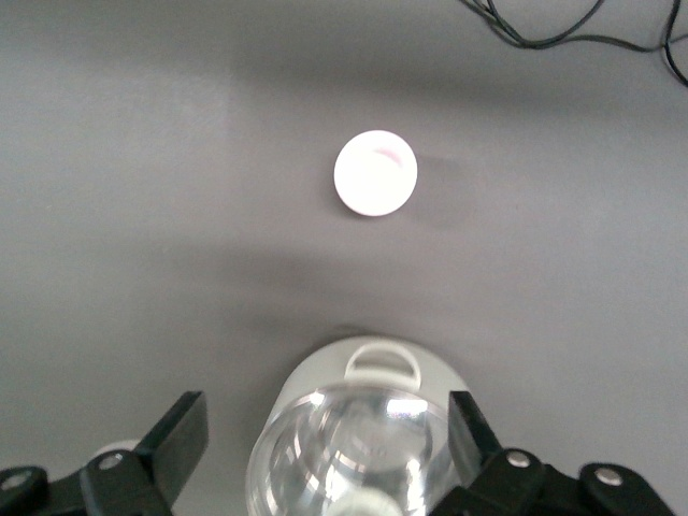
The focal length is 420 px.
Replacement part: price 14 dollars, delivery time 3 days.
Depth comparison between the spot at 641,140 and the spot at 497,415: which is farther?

spot at 497,415

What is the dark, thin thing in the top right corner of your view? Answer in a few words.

A black cable

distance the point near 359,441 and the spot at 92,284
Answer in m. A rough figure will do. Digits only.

0.40

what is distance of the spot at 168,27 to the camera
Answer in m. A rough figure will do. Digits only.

0.47

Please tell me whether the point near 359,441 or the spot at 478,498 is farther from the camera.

point near 359,441

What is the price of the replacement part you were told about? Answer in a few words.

14 dollars

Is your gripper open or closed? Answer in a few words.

It is open

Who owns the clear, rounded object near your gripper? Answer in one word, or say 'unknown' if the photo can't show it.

Unknown

